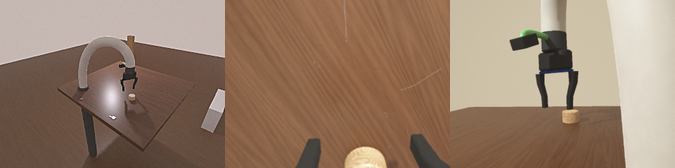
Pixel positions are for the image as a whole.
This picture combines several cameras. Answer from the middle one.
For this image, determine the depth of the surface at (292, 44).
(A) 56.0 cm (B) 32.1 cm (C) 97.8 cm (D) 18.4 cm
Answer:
D
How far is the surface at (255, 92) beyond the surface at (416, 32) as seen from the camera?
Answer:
2.9 cm
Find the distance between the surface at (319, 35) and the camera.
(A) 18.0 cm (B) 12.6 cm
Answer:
A
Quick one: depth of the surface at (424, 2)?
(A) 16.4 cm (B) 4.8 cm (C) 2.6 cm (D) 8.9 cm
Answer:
A
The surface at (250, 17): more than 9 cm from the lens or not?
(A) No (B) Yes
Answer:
B
